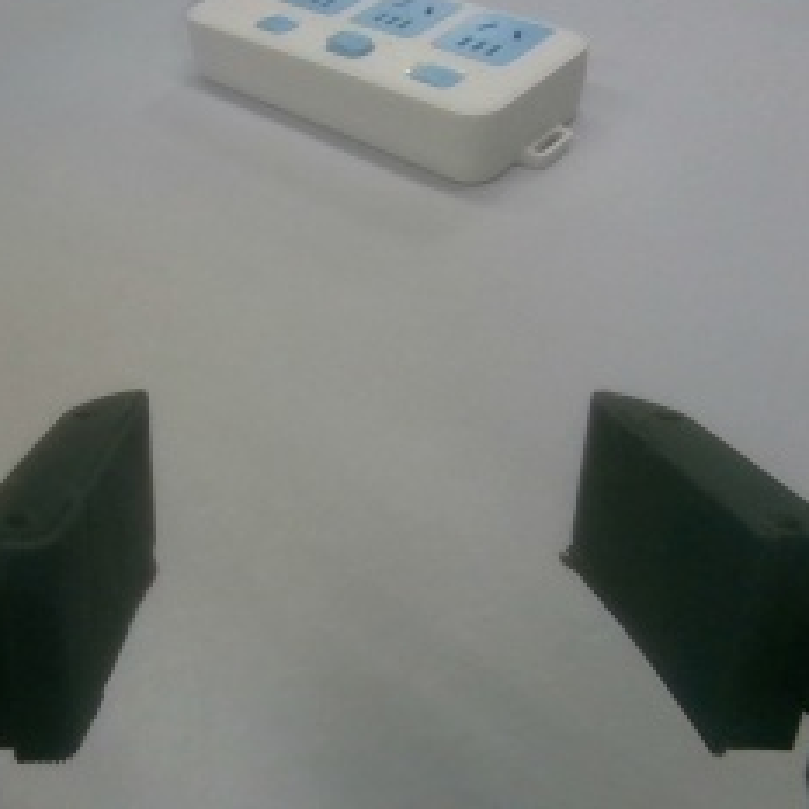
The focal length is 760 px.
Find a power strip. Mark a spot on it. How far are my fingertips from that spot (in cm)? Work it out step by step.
Where the fingertips would meet: at (360, 436), depth ≈ 11.2 cm
Power strip: at (390, 53), depth ≈ 28.4 cm
Ahead = object depth − fingertip depth = 28.4 − 11.2 = 17.2 cm
Right of the fingertips ≈ 2.5 cm
Down from the fingertips ≈ -13.4 cm
Straight-line distance = √(ahead² + right² + down²) = √(17.2² + 2.5² + (-13.4)²) = 21.9 cm
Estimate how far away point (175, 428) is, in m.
0.218
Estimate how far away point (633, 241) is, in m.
0.245
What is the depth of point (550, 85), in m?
0.264
